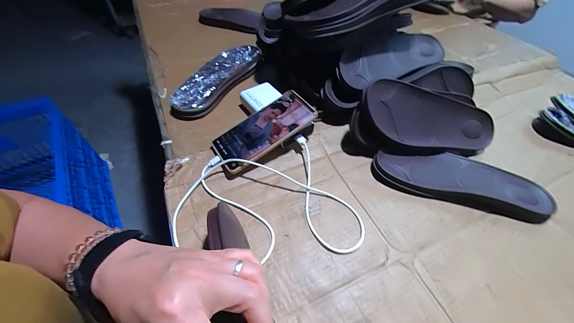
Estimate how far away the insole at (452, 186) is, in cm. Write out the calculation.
Edges: (372, 160), (556, 205)
Real size across the line of sight: about 30.2 cm
Size in pixels = sqrt((556 - 372)^2 + (205 - 160)^2) = 189 px
Focal length: about 240 px
Depth = focal length * real size / size in pixels = 240 * 30.2 / 189 = 38.3 cm
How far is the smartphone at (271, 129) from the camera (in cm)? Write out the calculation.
Edges: (223, 170), (313, 107)
Real size across the line of sight: about 17.7 cm
Size in pixels = sqrt((313 - 223)^2 + (170 - 107)^2) = 110 px
Depth = focal length * real size / size in pixels = 240 * 17.7 / 110 = 38.6 cm
